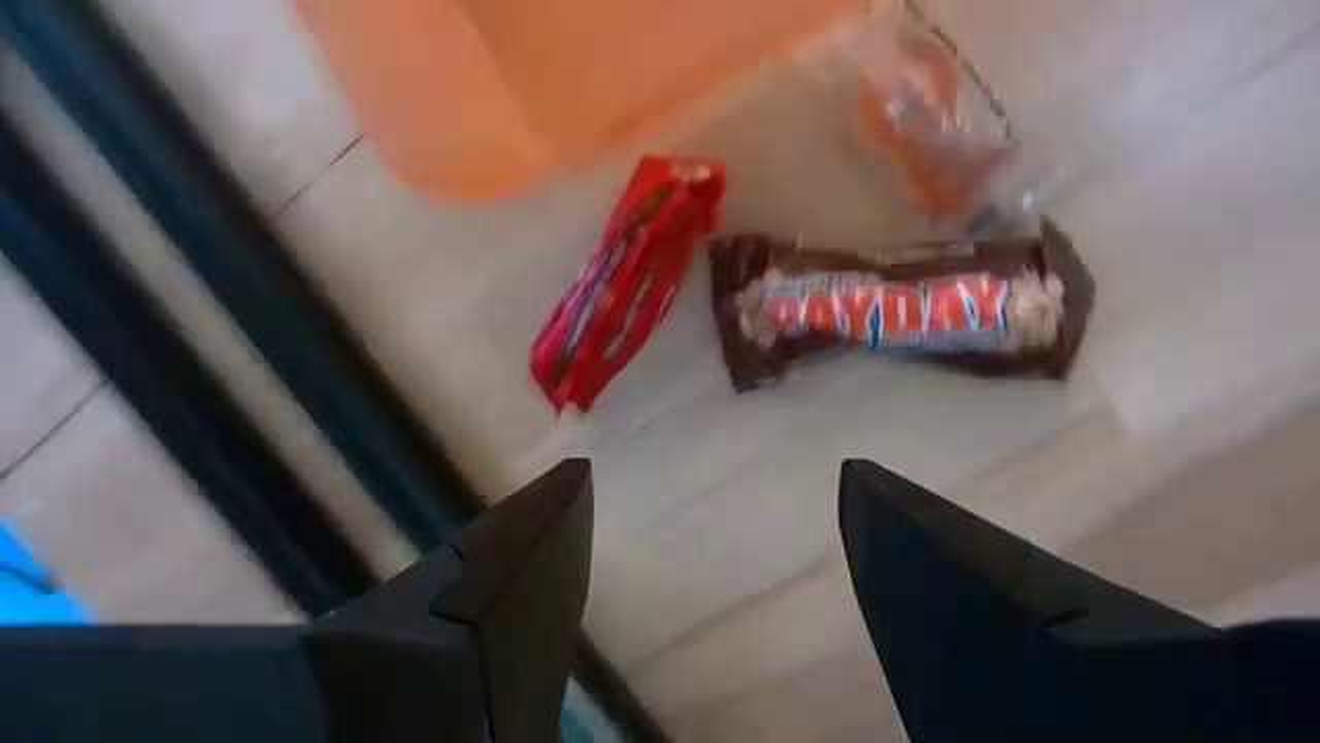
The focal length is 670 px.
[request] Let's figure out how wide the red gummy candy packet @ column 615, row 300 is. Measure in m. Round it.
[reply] 0.02
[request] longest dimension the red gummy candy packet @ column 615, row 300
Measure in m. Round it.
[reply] 0.07
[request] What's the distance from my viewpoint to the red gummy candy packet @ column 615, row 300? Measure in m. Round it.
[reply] 0.17
